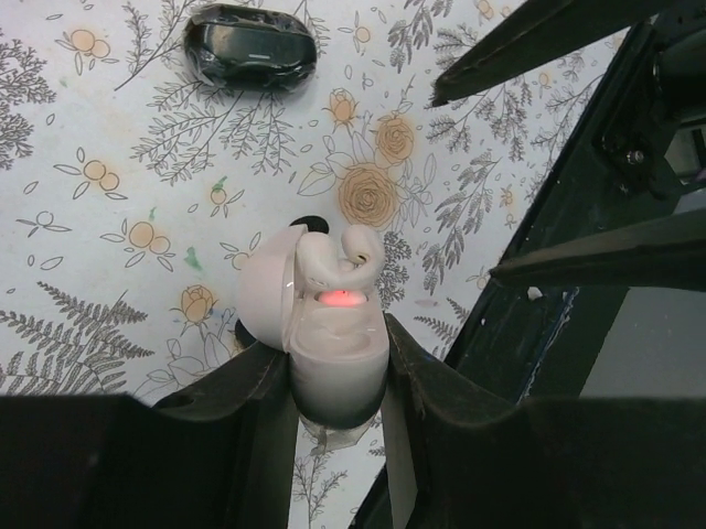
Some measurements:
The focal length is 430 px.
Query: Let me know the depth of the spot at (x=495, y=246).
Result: Estimated at 0.305m.
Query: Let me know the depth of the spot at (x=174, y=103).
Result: Estimated at 0.219m.
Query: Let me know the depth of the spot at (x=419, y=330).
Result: Estimated at 0.282m.
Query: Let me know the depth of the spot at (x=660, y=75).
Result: Estimated at 0.351m.
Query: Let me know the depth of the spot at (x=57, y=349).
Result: Estimated at 0.203m.
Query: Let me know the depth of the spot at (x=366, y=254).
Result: Estimated at 0.128m.
